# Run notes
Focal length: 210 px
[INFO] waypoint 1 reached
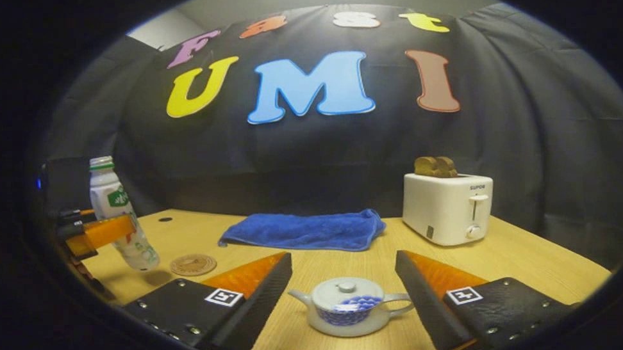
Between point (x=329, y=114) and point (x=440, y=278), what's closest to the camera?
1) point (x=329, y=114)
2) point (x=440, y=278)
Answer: 2
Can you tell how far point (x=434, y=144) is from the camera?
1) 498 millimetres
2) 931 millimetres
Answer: 1
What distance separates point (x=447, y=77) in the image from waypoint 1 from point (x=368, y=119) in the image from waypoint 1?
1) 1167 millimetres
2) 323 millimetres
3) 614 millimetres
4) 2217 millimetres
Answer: 2
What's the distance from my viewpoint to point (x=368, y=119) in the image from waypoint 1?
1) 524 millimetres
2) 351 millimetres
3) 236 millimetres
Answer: 1
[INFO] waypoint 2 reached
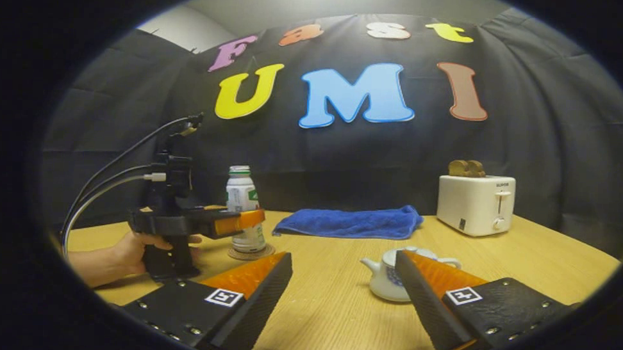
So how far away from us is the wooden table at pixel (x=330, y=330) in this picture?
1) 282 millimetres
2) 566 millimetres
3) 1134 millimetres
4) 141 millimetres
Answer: 4
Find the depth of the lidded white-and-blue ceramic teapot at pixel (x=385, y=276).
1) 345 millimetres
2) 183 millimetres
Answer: 2
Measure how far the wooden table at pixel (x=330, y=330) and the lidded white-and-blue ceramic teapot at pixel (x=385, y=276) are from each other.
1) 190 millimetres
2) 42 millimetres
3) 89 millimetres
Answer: 3
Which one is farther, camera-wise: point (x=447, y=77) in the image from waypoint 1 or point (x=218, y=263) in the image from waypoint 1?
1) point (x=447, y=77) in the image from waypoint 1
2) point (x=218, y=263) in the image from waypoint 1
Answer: 1
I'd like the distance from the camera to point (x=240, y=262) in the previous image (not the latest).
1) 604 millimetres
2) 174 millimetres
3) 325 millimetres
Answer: 3
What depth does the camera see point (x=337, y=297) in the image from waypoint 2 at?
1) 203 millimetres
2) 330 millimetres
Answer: 1
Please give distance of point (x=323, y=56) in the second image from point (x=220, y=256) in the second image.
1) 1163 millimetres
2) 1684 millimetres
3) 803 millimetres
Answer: 3
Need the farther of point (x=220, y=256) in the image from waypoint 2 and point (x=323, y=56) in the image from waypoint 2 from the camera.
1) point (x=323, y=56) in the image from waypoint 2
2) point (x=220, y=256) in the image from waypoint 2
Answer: 1
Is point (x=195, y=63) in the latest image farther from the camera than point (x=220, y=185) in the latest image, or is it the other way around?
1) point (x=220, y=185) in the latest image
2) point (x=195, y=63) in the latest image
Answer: 2
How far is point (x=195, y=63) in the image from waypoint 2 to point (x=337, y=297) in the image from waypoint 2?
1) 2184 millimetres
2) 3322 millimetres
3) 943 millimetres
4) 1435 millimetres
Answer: 4
